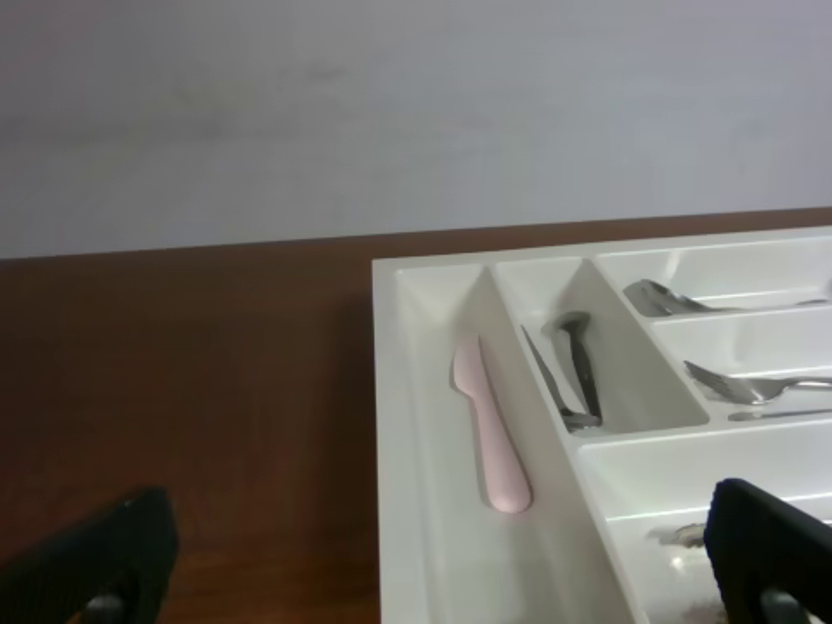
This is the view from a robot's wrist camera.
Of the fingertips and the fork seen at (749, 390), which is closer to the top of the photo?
The fork seen at (749, 390) is closer to the top edge than the fingertips.
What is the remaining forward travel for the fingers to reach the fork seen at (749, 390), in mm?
The fork seen at (749, 390) is 243 mm ahead.
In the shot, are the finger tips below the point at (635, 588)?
No.
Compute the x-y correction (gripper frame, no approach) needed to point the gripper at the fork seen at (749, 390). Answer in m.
You'd move 0.203 m right and 0.139 m down.
